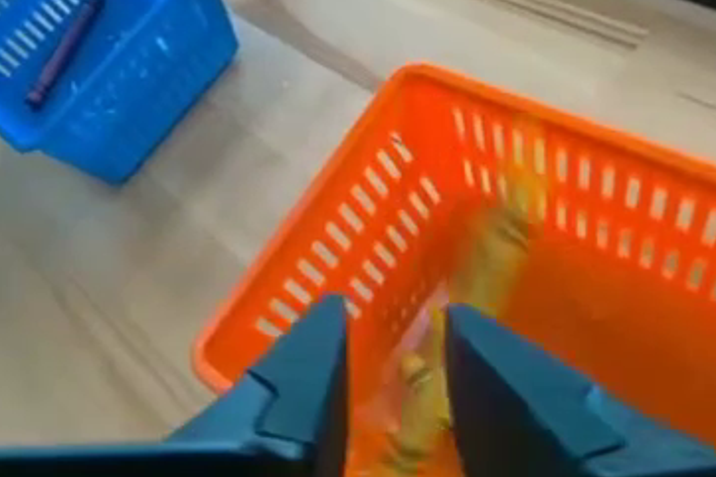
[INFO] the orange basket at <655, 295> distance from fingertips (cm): 11.8
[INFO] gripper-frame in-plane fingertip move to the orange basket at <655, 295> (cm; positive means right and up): 8.2, -3.4
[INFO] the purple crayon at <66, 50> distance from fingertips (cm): 32.0
